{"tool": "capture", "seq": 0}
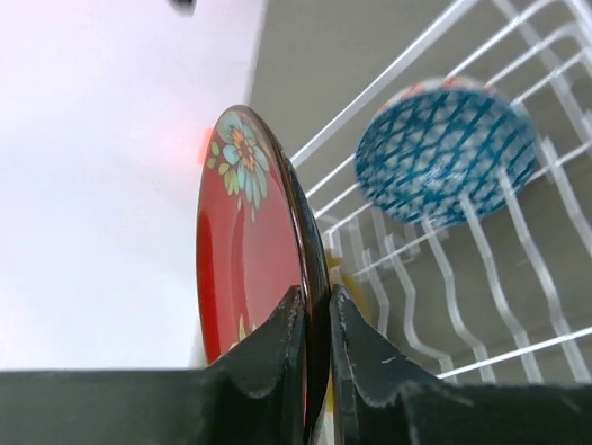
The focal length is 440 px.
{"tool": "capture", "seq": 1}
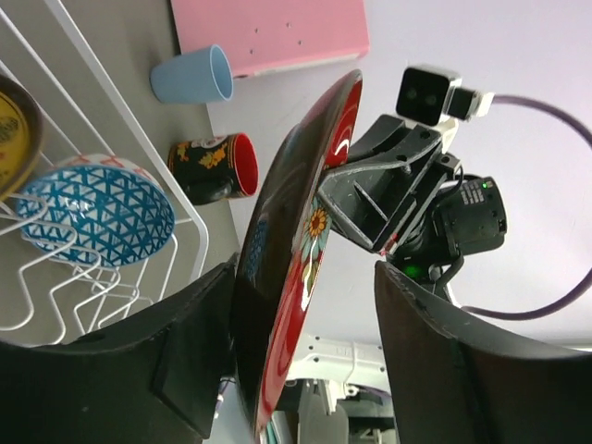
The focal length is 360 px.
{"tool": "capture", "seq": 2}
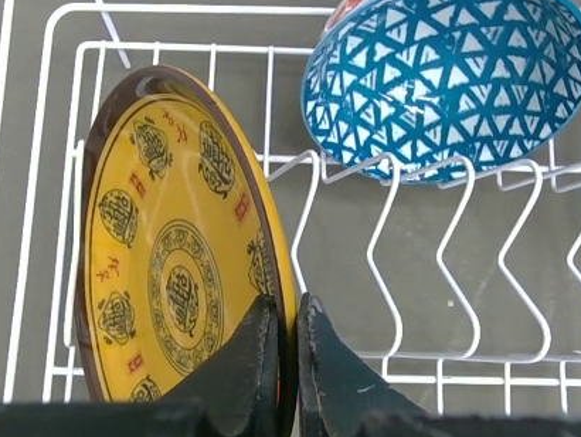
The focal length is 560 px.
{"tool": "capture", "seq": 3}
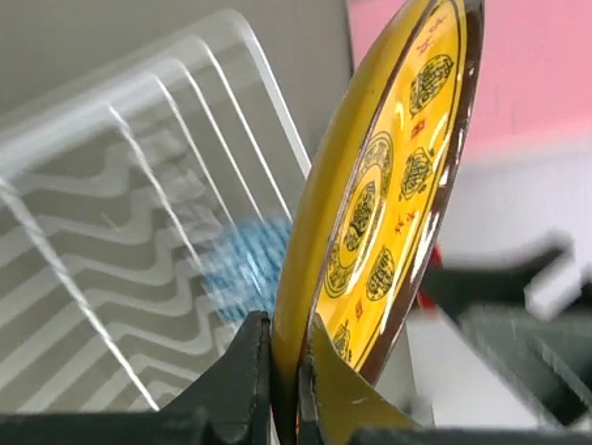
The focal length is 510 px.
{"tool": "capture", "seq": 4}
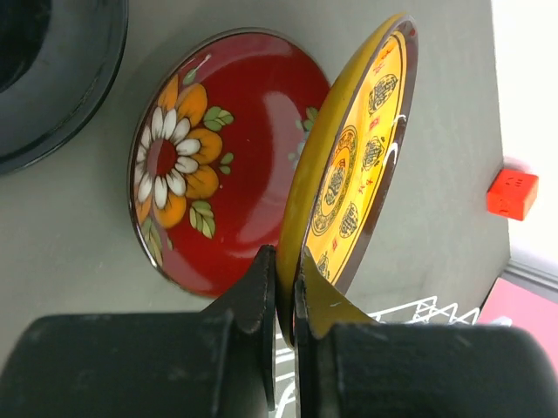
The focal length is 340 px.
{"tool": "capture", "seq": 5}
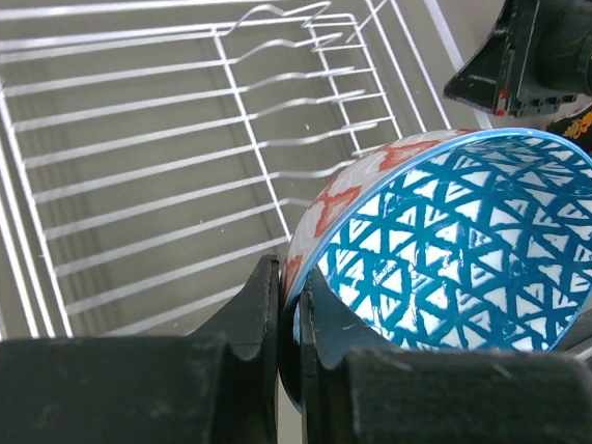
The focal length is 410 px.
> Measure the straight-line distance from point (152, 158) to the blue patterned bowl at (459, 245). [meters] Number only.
0.287
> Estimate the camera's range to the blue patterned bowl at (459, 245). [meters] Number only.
0.175
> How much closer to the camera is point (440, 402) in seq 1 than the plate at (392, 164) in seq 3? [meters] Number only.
0.114
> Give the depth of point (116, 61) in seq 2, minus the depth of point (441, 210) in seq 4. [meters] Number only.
-0.152
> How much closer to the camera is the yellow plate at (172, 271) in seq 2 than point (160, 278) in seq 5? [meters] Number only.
0.152
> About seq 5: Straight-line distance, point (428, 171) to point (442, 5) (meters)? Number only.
0.527
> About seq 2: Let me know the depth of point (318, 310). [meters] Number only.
0.131
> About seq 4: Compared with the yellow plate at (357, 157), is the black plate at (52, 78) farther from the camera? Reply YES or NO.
NO
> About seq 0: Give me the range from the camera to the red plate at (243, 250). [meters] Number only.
0.209
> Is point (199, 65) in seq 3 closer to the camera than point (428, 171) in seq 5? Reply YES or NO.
NO
